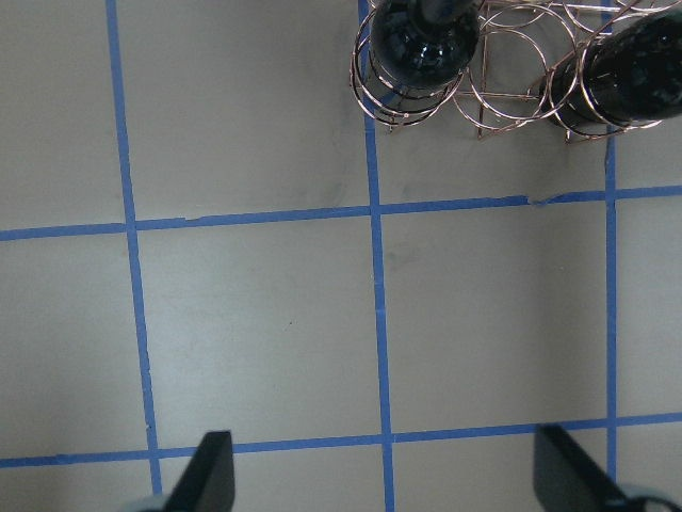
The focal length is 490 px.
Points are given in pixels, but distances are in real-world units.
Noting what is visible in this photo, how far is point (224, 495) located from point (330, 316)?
37.2cm

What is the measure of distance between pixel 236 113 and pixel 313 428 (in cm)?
33.1

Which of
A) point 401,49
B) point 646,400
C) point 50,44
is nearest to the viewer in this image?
point 401,49

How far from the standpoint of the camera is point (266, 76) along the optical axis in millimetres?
481

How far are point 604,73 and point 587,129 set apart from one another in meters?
0.14

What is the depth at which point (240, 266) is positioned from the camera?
49.9 centimetres

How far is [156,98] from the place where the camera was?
1.582 ft

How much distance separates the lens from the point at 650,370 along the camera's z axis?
1.695ft

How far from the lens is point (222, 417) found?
20.27 inches

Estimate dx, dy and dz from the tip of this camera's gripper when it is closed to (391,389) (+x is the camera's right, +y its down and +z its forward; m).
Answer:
(0.035, 0.083, 0.355)

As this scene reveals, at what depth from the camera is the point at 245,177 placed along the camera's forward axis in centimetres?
49.1

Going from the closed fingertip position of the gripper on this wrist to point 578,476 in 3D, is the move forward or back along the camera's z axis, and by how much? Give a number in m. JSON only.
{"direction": "back", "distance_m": 0.042}

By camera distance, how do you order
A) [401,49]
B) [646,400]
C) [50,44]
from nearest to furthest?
[401,49] < [50,44] < [646,400]

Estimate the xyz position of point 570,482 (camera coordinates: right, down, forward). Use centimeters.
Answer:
(5.5, 5.7, 12.1)

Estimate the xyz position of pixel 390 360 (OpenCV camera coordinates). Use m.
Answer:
(0.045, 0.111, 0.511)

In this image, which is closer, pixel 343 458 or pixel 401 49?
pixel 401 49

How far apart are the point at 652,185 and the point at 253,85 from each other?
41.3cm

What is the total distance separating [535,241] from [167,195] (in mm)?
373

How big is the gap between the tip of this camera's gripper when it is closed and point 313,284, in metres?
0.35

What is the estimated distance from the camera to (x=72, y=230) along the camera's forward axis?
0.49m

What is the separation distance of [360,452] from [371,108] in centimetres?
35.5

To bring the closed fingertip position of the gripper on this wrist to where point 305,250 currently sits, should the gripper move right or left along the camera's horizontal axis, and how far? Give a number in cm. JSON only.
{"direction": "left", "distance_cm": 5.3}

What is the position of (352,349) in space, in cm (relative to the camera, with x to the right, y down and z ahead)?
(0.5, 10.0, 51.0)

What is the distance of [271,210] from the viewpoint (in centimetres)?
49.4

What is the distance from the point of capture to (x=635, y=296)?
0.51 m

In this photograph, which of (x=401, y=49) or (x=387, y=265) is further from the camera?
(x=387, y=265)
